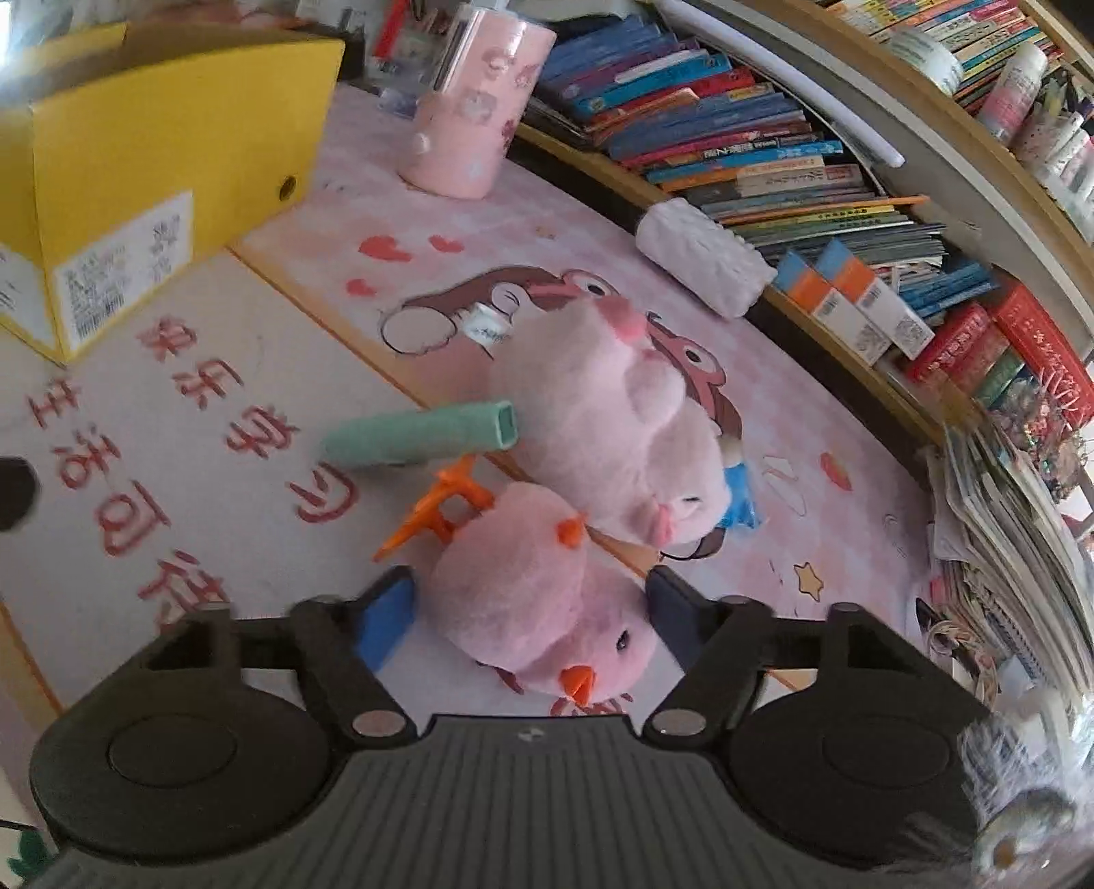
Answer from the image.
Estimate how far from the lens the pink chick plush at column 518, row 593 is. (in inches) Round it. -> Roughly 5 inches
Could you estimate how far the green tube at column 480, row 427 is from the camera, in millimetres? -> Roughly 156 millimetres
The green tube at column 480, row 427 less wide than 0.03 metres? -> Yes
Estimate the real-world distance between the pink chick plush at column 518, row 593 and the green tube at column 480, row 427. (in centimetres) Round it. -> Roughly 5 centimetres
